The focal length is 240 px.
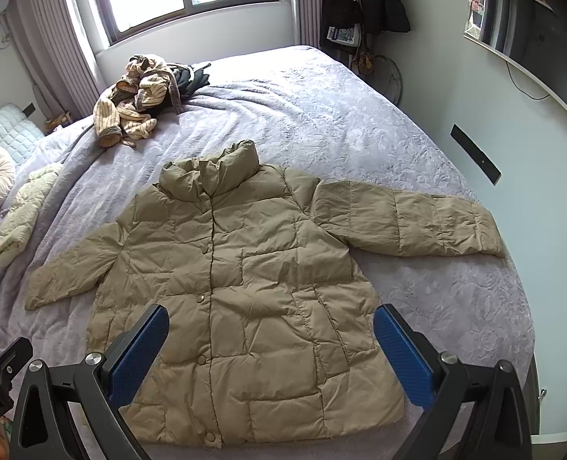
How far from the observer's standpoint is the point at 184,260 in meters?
0.418

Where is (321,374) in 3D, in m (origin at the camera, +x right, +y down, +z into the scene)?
(0.056, 0.200, 0.291)

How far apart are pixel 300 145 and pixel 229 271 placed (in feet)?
1.302

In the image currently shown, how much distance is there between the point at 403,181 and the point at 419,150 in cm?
14.8

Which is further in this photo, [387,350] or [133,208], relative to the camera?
[133,208]

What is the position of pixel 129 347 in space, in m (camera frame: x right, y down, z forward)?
(-0.057, 0.044, 0.069)

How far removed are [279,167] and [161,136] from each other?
0.507 metres

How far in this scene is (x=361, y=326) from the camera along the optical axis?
33.4 centimetres

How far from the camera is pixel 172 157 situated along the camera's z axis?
64.5cm

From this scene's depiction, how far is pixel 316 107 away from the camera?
29.19 inches

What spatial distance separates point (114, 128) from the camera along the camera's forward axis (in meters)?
0.724

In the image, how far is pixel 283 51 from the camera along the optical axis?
1.159 metres

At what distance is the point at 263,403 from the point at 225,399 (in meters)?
0.052

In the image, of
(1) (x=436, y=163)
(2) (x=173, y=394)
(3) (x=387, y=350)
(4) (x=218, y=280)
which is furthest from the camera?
(1) (x=436, y=163)

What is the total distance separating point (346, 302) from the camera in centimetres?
35.7

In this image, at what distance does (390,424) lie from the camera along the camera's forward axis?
236 mm

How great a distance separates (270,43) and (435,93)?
51.17 inches

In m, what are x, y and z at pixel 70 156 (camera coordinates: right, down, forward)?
(-0.873, -0.317, 0.673)

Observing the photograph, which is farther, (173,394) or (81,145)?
(81,145)

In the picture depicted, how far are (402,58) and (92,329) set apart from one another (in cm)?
230.1

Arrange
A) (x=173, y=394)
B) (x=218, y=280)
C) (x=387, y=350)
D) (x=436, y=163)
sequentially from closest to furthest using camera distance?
1. (x=387, y=350)
2. (x=173, y=394)
3. (x=218, y=280)
4. (x=436, y=163)

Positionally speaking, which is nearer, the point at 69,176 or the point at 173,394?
the point at 173,394

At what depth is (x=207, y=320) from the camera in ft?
1.120
